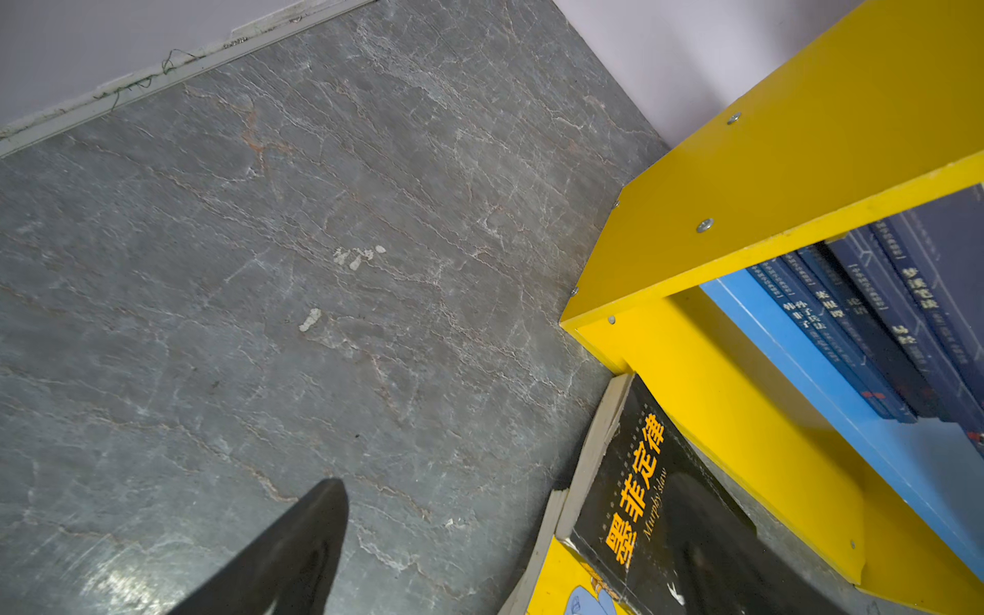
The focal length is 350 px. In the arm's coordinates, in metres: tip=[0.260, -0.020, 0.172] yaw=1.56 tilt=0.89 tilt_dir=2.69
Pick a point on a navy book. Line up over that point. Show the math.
Navy book: pixel (838, 295)
Spot straight below the gripper: (380, 458)
Offset right in the picture: about 0.223 m
Offset up in the picture: about 0.085 m
Picture right, in the arm's axes = (cos(yaw), sin(yaw)) = (cos(1.56), sin(1.56)) = (0.011, 1.000)
Picture up, in the arm's axes = (-sin(yaw), cos(yaw)) = (-1.000, 0.011)
Move = offset right * picture right + offset up * picture up = 0.223 * (0.011, 1.000) + 0.085 * (-1.000, 0.011) = (-0.083, 0.224) m
Goal = tip + move = (0.260, -0.020) + (-0.083, 0.224) = (0.177, 0.204) m
Distance to move = sqrt((-0.083)^2 + 0.224^2) = 0.239 m
Lined up already (within 0.02 m)? 0.239 >= 0.02, so no
